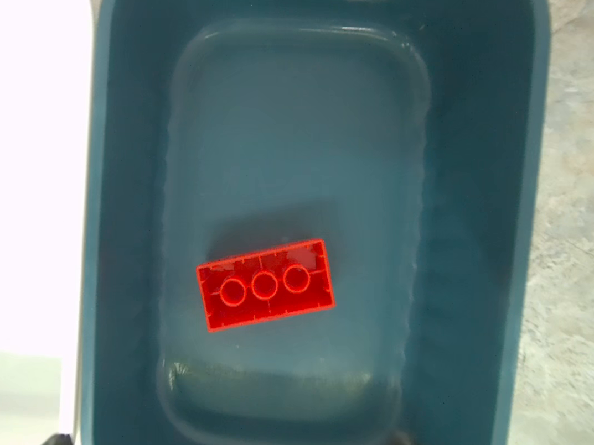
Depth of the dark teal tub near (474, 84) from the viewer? Along the camera's viewing axis, the dark teal tub near (474, 84) is 17.8 centimeters out.
